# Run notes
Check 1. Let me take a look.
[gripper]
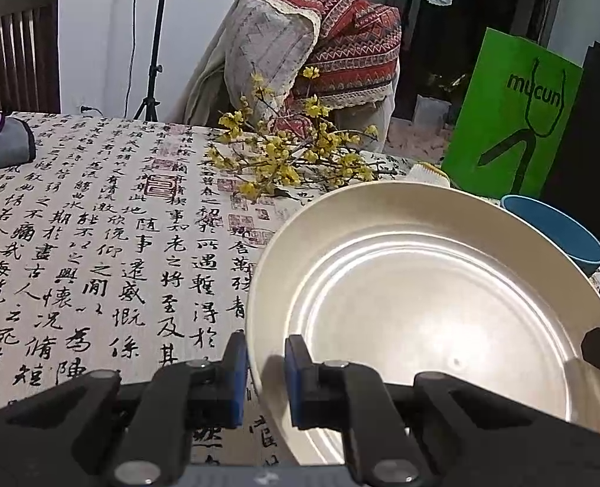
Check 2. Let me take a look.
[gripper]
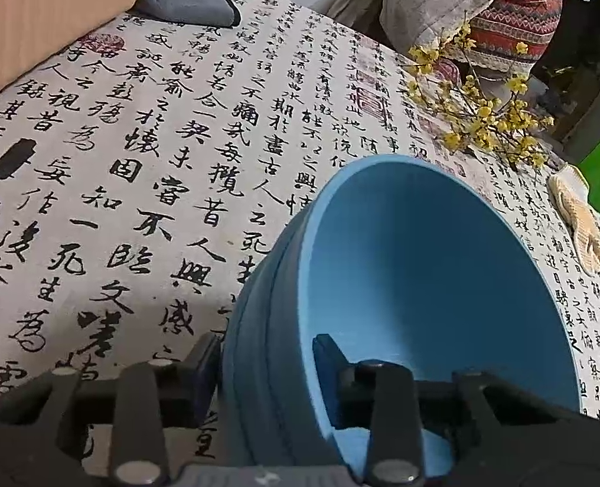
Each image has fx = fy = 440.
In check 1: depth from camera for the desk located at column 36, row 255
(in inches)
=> 13.3 in
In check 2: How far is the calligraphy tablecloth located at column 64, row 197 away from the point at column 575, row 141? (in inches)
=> 171.7 in
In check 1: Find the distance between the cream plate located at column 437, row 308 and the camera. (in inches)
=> 8.4 in
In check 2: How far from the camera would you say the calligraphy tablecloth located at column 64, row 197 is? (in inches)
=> 8.9 in
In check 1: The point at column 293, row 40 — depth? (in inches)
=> 38.1 in
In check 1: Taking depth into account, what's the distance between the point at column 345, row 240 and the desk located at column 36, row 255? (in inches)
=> 11.0 in
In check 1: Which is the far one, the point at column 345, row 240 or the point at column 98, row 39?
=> the point at column 98, row 39
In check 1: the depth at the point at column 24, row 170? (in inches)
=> 17.9 in
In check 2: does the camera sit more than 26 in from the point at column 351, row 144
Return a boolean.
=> false
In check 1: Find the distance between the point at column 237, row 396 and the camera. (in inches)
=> 3.7 in
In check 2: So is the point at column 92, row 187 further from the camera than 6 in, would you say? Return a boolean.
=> true
